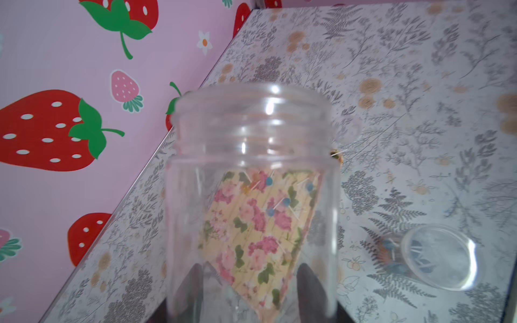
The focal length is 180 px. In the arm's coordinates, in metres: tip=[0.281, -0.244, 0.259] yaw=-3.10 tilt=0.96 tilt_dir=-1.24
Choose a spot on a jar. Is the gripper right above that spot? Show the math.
Jar: at (241, 218)
Where the gripper would land: (252, 269)
Offset right in the image ≈ 0.011 m (as if seen from straight overhead; perspective puts the point's pixel left of the landing spot)
Offset up in the image ≈ 0.019 m
Image right, in the arm's axes = (cos(yaw), sin(yaw)) = (cos(-3.10), sin(-3.10)) = (-0.999, -0.042)
Image up, in the arm's axes = (-sin(yaw), cos(yaw)) = (0.042, -0.999)
Move = offset right × image right + offset up × image up = 0.011 × (-0.999, -0.042) + 0.019 × (0.042, -0.999) = (-0.010, -0.019) m
Goal = tip + move = (0.281, -0.244) + (-0.010, -0.019) = (0.271, -0.263) m
Length of the move = √((-0.010)² + (-0.019)²) = 0.021 m
Lined up (within 0.02 m)? 0.021 ≥ 0.02, so no
